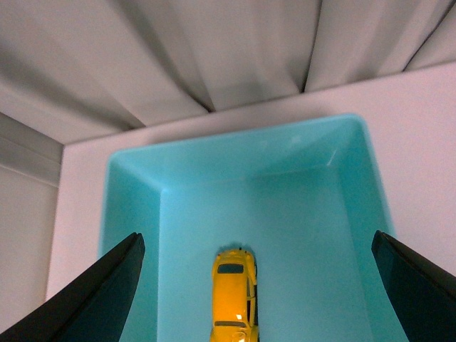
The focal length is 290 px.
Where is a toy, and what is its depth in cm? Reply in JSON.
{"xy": [234, 294], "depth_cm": 27.3}
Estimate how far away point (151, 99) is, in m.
0.332
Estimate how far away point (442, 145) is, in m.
0.322
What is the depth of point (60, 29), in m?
0.219
